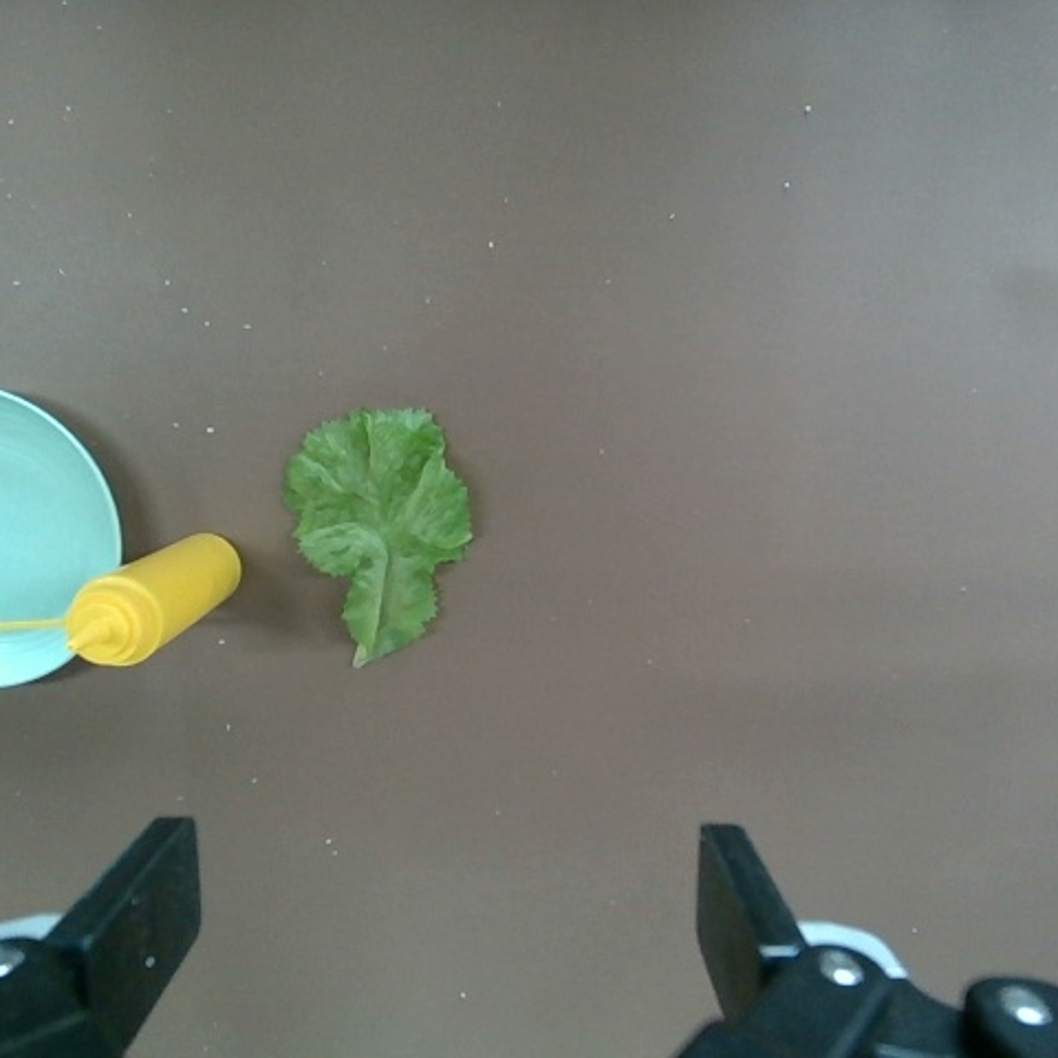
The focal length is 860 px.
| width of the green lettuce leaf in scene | 10.9 centimeters |
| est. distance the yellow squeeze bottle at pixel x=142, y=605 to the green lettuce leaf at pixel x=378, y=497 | 16.8 centimeters |
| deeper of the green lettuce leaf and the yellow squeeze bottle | the green lettuce leaf |
